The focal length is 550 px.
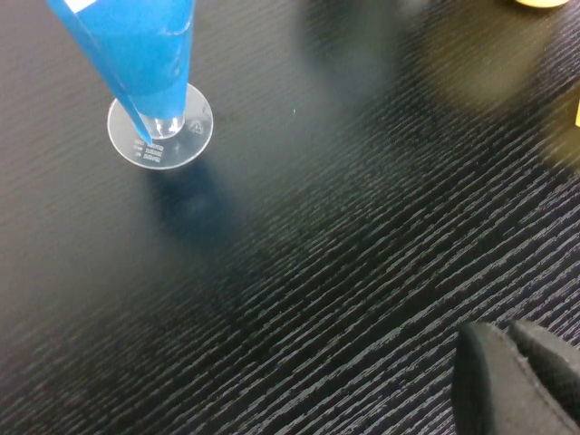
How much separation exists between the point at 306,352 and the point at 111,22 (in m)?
0.154

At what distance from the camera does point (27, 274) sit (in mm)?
248

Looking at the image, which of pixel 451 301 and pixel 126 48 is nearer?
pixel 126 48

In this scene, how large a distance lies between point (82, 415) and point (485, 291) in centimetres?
18.8

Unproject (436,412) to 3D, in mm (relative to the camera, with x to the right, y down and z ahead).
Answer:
(63, 83, 243)

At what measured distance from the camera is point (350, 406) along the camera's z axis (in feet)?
0.790

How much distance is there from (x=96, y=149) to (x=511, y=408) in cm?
24.2

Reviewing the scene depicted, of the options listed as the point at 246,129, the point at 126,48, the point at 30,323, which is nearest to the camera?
the point at 126,48

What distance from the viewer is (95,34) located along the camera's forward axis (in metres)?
0.178

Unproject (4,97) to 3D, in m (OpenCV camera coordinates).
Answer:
(-0.145, -0.063, 0.280)

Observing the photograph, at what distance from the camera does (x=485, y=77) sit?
0.311 m

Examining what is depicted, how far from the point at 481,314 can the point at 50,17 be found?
0.889 feet

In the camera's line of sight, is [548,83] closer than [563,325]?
No

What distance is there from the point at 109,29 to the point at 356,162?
5.72 inches

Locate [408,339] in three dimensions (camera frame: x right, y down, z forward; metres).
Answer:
(0.053, 0.053, 0.253)

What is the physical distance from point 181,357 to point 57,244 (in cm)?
7.8

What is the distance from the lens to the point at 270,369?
9.3cm

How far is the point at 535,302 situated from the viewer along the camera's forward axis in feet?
0.870

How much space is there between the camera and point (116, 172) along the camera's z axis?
0.887 ft

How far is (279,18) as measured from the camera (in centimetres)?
31.4

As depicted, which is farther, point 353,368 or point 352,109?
point 352,109

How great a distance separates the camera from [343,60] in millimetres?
307

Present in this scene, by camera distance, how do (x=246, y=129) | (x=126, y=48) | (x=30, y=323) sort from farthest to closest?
(x=246, y=129)
(x=30, y=323)
(x=126, y=48)
